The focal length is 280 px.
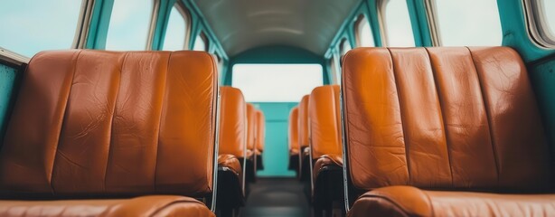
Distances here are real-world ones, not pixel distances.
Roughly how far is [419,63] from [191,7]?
3154 mm

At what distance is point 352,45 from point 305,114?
5.36ft

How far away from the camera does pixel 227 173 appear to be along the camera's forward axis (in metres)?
1.59

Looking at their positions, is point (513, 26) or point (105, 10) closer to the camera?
point (513, 26)

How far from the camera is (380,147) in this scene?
1.12 metres

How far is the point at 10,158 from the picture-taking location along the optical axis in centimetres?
111

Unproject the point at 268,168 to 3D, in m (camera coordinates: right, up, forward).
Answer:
(-0.17, -1.22, 5.71)

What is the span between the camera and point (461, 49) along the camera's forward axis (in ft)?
4.31

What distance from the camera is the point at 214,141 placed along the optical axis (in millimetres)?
1212

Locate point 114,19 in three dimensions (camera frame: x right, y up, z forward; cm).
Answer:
(-131, 72, 226)

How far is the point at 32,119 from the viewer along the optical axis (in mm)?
1162

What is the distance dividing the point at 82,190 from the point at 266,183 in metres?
3.72

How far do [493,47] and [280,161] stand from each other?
15.4 ft

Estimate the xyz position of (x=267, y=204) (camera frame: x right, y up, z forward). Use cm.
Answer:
(-12, -108, 313)

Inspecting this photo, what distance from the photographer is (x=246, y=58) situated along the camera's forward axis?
573 centimetres

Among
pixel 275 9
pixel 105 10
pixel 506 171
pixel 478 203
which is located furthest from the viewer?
pixel 275 9

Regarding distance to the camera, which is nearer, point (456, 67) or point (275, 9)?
point (456, 67)

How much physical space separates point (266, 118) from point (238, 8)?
2.27 m

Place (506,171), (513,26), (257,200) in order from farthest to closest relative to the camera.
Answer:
(257,200), (513,26), (506,171)

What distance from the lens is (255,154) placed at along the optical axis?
11.3 ft

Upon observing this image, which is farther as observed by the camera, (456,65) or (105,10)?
(105,10)

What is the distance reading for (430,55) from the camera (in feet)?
4.24

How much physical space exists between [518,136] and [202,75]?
1.33m
